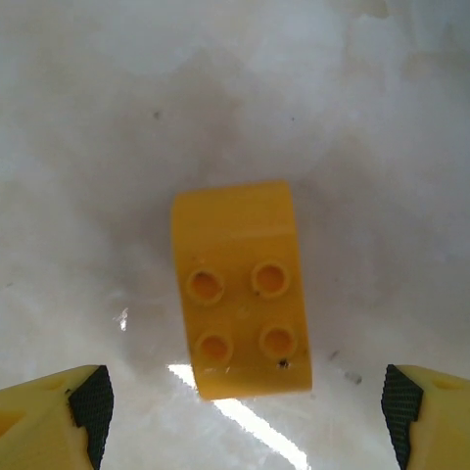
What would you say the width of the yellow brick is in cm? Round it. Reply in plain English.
I'd say 3 centimetres.

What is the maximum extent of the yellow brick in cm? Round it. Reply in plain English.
Looks like 6 centimetres.

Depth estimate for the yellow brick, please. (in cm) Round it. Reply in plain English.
Around 10 centimetres.

